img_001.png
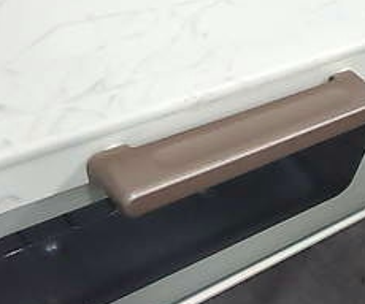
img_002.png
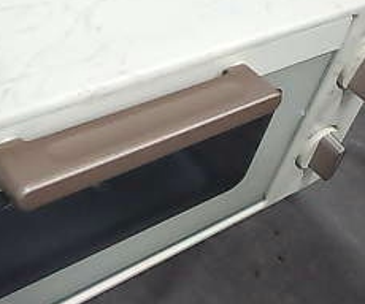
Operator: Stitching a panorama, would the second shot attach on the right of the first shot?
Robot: yes
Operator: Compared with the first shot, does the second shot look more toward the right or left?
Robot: right
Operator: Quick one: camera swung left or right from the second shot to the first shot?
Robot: left
